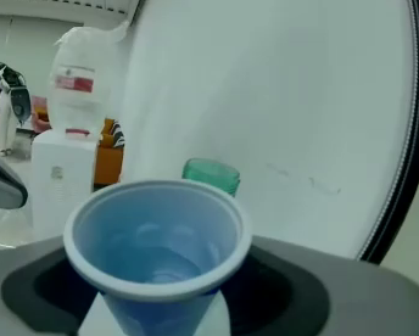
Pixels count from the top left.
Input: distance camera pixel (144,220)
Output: 113 mm.
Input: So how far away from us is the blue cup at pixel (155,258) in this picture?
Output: 121 mm.
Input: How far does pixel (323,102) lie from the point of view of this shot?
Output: 214 mm.
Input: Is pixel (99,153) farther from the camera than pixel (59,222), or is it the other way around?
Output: Pixel (99,153).
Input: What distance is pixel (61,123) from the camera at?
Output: 586 mm.
